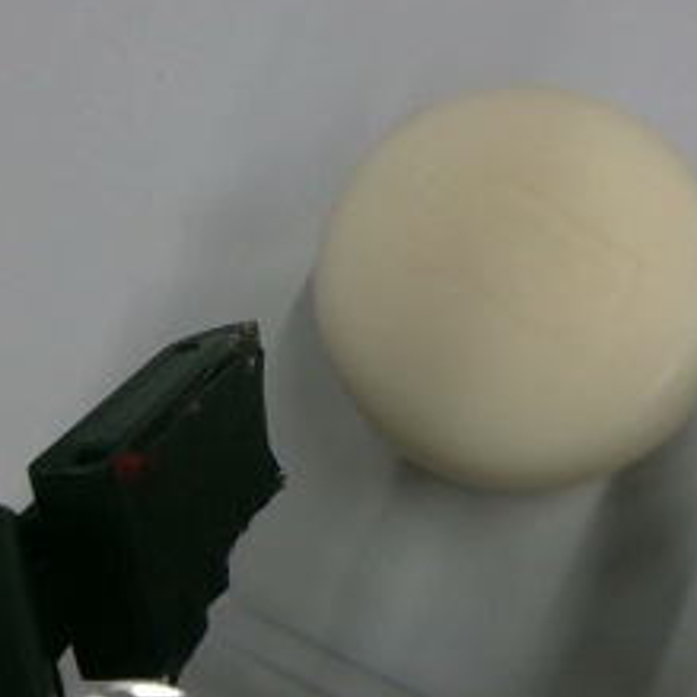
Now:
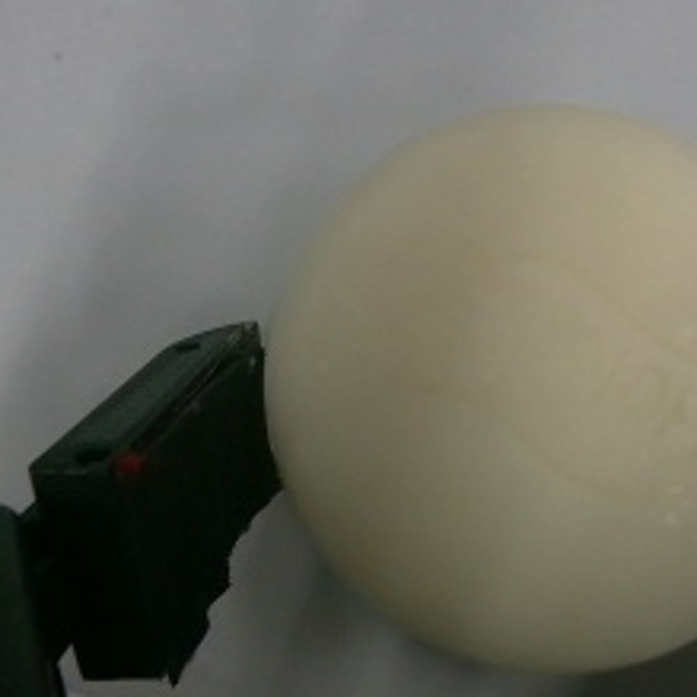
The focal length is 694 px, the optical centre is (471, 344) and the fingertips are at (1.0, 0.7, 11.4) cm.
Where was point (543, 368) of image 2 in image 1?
[511, 257]
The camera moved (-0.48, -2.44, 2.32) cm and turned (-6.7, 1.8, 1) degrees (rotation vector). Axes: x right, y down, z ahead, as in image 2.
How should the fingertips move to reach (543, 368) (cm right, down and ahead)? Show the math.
Match in image 1: (511, 257)
Lens distortion: small
With the camera's turn undone = (511, 257) rotated by (6.7, -1.8, -1) degrees = (487, 173)
Shift in y = 173 - 368 = -195 px
Pixels from centre = 173 - 344 = -171 px
Depth = (focal length * move down - pixels from centre * move ahead) / shift = (694 * (-2.44) - (-171) * 2.32) / (-195) = (-1693.36 - (-396.72)) / (-195) = -1296.64 / (-195) = 6.6 cm
Right of the camera = (x - centre x) * depth / focal length = (543 - 471) * 6.6 / 694 = 0.7 cm
Down from the camera = (y - centre y) * depth / focal length = (368 - 344) * 6.6 / 694 = 0.2 cm
From the fingertips = (right, down, depth) - fingertips = (0.7, 0.2, 6.6) - (1.0, 0.7, 11.4) = (-0.3, -0.5, -4.8) cm
If I closed now, would that point be between the fingertips? no
